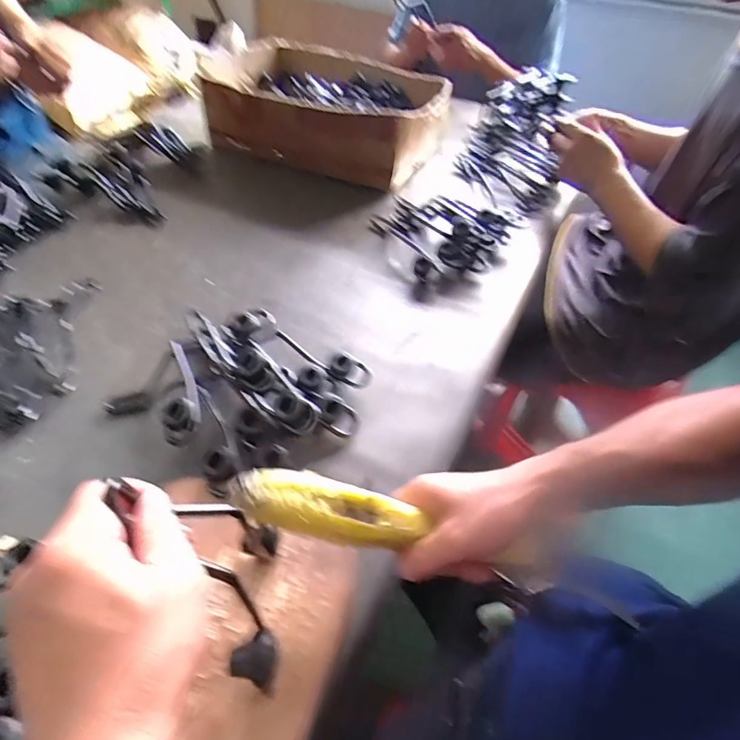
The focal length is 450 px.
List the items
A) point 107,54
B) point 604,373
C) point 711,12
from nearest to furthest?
point 604,373 → point 711,12 → point 107,54

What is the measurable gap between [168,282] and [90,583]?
522 millimetres

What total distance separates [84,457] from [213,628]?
0.22 meters

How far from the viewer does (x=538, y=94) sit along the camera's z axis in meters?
1.04

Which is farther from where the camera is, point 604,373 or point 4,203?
point 604,373

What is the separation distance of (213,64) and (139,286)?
7.254ft

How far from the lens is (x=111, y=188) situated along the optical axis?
0.73 meters

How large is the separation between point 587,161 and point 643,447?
24.93 inches

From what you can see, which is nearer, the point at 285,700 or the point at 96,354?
the point at 285,700

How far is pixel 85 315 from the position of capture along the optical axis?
55.6 centimetres

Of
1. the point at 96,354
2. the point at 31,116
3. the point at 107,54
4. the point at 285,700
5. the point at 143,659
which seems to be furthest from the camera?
the point at 107,54

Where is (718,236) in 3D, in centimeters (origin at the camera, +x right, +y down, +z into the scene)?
(47.9, -18.4, 61.2)

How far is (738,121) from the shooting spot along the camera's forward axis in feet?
1.94

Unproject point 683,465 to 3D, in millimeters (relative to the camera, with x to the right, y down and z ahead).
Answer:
(231, 71, 329)

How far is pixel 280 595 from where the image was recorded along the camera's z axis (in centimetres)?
36.2

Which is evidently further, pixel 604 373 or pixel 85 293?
pixel 604 373

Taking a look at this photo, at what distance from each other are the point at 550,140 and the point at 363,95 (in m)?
0.40

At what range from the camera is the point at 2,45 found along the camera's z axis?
0.64m

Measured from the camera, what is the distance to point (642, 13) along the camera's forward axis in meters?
1.64

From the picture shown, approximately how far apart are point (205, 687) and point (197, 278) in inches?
19.40

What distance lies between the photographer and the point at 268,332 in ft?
1.72

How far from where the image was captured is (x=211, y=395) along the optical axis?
1.510 feet

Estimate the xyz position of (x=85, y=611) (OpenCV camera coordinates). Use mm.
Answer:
(-108, 92, 169)
